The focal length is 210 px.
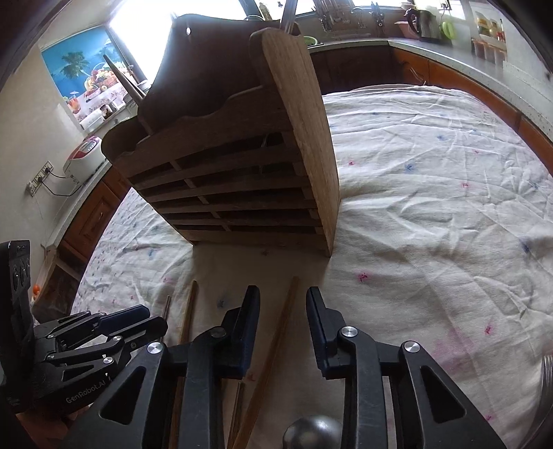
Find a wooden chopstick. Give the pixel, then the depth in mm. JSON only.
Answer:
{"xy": [285, 321], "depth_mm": 128}

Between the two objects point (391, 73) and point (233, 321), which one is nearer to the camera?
point (233, 321)

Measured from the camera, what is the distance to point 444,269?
0.352 ft

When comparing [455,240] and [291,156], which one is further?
[455,240]

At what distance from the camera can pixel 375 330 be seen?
0.349 feet

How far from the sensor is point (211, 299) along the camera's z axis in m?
0.15

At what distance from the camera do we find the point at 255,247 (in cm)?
17.1

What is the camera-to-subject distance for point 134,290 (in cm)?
19.5

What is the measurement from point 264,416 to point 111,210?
1133mm

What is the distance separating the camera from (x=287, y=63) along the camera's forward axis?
0.208ft

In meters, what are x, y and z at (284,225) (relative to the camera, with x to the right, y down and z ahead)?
(0.003, -0.007, 0.131)

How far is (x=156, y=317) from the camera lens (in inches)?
5.53

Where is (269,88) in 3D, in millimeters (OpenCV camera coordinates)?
(-4, -52, 61)

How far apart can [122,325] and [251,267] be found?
0.13 meters

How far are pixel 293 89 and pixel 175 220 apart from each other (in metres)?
0.14

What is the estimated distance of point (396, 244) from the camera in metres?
0.13

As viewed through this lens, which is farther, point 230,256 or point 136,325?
point 230,256

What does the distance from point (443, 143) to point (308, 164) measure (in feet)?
0.65
